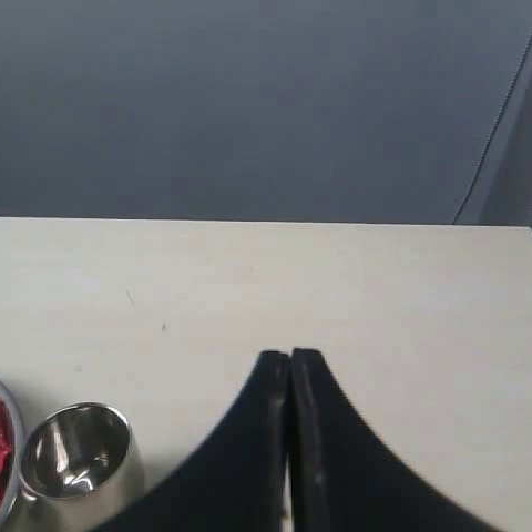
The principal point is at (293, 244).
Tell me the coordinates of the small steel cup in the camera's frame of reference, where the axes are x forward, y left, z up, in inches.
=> (14.8, 5.7, -6.0)
